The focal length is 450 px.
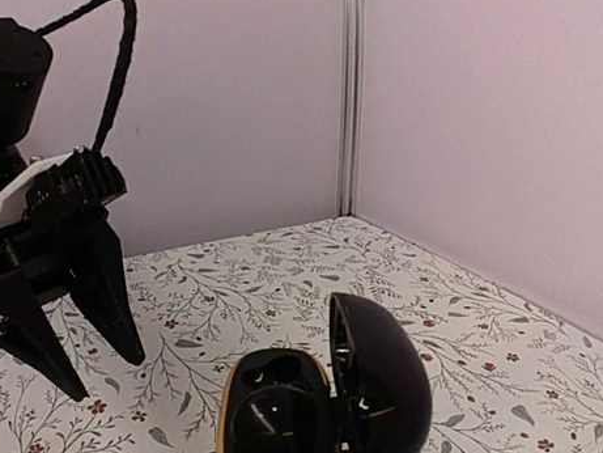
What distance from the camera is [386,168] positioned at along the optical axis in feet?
2.838

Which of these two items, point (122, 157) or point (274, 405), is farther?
point (122, 157)

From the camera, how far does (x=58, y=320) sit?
1.679 feet

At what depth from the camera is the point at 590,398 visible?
389 millimetres

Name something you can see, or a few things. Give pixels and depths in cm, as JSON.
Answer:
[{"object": "charging case", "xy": [275, 447], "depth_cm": 7.0}]

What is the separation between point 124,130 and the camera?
70.3 centimetres

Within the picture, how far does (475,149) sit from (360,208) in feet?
1.082

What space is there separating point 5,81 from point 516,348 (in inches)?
21.94

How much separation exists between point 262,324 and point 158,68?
46.3 centimetres

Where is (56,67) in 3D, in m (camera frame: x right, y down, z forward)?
(-0.386, -0.258, 0.607)

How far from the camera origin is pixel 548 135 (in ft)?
1.834

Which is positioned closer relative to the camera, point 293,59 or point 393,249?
point 393,249

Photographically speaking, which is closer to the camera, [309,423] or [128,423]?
[309,423]

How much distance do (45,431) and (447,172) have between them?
690 mm

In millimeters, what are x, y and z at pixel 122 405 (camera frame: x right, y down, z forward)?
(-171, 171, 380)

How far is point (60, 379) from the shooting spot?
20.5 centimetres

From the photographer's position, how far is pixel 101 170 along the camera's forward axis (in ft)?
0.588

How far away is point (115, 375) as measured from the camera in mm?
421
